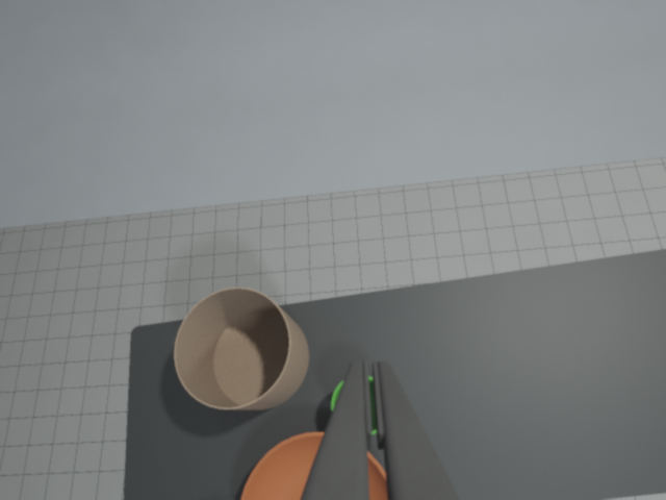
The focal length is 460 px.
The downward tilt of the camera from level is 69°.
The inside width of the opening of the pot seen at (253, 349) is 10.1 centimetres.
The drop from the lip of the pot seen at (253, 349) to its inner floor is 8.6 centimetres.
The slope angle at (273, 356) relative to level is 0°.
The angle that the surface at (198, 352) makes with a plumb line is 1°.
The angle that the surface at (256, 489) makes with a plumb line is 34°.
